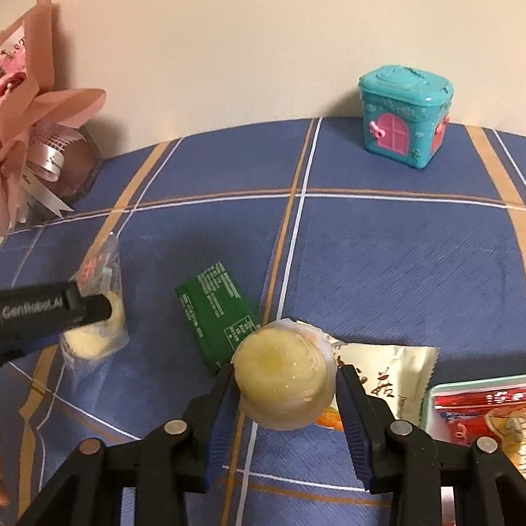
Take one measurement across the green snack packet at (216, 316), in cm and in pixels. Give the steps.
True span ~ 4.1 cm
Edges: (192, 331), (246, 300)
Span in pixels = sqrt((246 - 192)**2 + (331 - 300)**2) = 62 px
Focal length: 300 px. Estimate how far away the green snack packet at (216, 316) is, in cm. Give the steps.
Distance = focal length * true span / span in pixels = 300 * 4.1 / 62 = 19.8 cm
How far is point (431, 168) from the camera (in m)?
0.247
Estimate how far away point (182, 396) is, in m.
0.186
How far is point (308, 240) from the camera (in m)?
0.227
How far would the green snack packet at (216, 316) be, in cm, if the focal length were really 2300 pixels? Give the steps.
Distance = focal length * true span / span in pixels = 2300 * 4.1 / 62 = 152.1 cm
